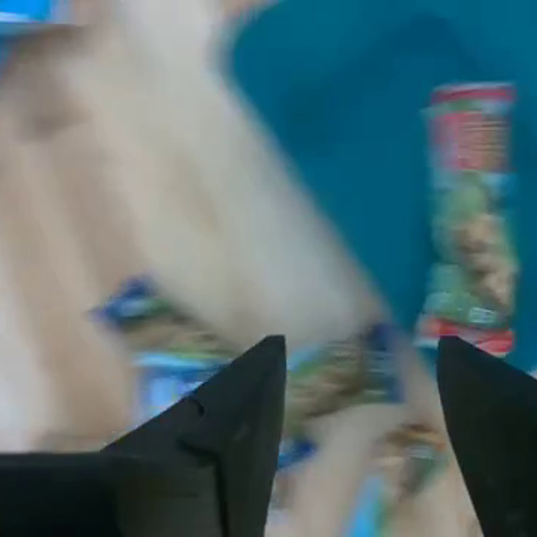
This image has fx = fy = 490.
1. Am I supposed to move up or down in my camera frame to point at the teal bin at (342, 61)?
Up
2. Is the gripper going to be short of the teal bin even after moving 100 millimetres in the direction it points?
Yes
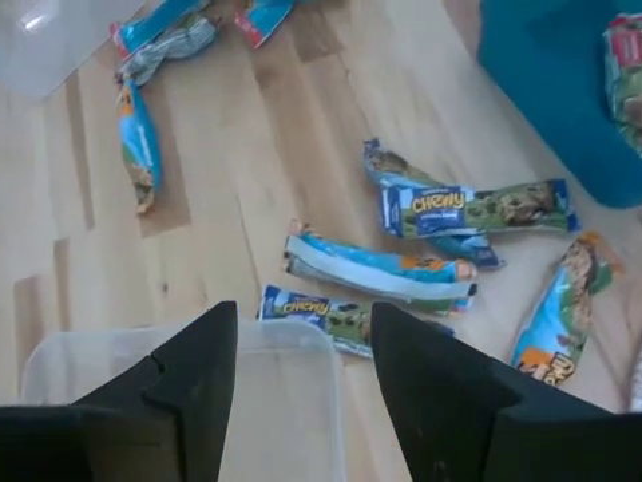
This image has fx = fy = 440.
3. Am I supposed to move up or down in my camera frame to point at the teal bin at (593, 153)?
Up
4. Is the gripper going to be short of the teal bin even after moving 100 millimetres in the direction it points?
Yes
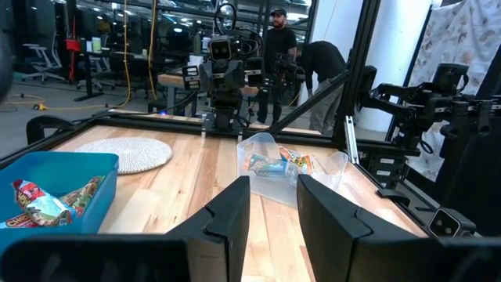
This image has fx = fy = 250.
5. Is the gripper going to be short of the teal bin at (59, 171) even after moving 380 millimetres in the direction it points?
No
